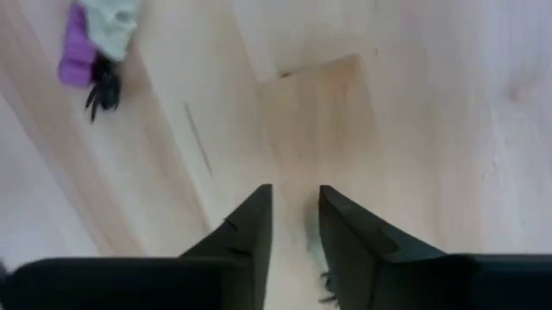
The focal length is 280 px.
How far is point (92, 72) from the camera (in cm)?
12.0
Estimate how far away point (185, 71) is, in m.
0.122
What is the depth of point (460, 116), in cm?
11.4
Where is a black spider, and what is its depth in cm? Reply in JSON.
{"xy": [104, 96], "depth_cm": 12.5}
